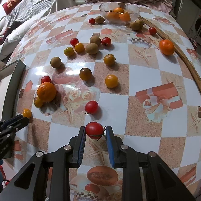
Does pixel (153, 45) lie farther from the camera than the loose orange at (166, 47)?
Yes
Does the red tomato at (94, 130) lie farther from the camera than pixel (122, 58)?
No
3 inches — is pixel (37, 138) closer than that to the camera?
No
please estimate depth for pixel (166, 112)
Pixel (166, 112) sits about 13.7 centimeters away.
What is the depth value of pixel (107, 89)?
Maybe 16.1 centimeters.
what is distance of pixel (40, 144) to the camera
I'd say 14.9 centimeters.
